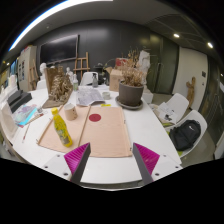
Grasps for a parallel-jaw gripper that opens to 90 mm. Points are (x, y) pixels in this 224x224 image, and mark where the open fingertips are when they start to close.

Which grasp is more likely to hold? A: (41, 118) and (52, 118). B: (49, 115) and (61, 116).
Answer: B

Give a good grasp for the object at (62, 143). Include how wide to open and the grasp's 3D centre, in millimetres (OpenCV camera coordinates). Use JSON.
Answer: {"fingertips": [[49, 116], [62, 116]], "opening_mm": 73, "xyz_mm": [-241, 21, 313]}

